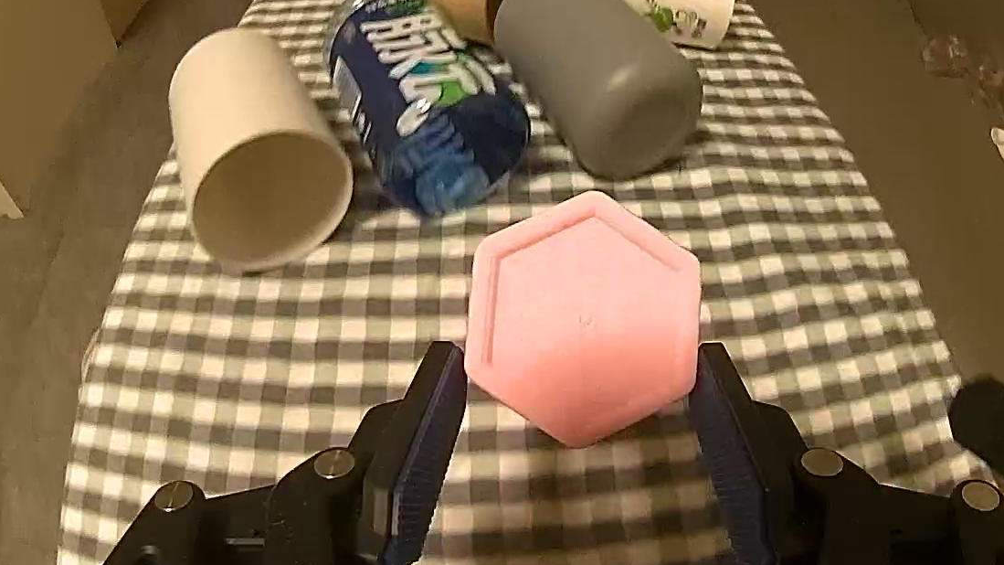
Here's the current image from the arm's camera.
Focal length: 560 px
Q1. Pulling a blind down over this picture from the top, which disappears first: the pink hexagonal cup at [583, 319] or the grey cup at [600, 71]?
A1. the grey cup

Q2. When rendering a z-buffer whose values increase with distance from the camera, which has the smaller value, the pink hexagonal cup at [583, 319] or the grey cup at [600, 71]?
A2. the pink hexagonal cup

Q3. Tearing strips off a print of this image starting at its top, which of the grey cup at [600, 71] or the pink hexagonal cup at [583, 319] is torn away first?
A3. the grey cup

